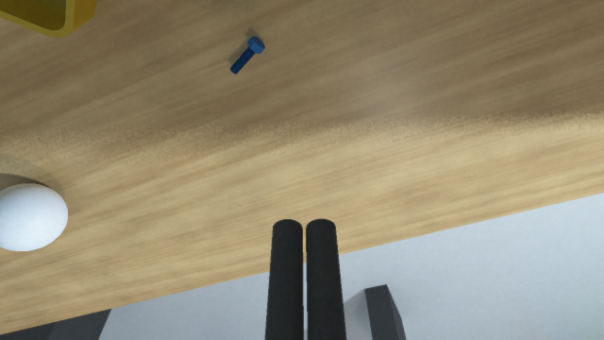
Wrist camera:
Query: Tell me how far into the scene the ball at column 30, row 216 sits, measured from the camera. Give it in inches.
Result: 8.7
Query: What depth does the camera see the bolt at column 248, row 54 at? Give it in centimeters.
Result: 18.2
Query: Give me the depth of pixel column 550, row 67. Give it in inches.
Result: 7.7
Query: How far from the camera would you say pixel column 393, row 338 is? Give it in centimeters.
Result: 145.9
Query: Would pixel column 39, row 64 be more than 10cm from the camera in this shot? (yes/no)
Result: yes
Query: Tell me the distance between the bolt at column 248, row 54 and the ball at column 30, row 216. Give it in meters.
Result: 0.176
